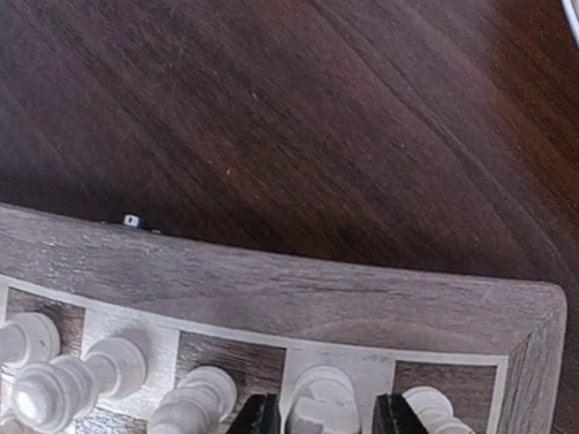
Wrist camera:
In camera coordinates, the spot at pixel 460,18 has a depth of 15.8cm.
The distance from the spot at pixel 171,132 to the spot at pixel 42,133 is 5.6cm.
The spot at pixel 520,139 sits 15.1cm from the camera.
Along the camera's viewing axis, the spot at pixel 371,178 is 15.3cm out.
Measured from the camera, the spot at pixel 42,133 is 16.2cm away.
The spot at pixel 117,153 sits 15.9cm from the camera.
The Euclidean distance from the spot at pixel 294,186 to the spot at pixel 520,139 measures 8.5cm.
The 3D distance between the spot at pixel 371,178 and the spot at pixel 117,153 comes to 9.2cm.
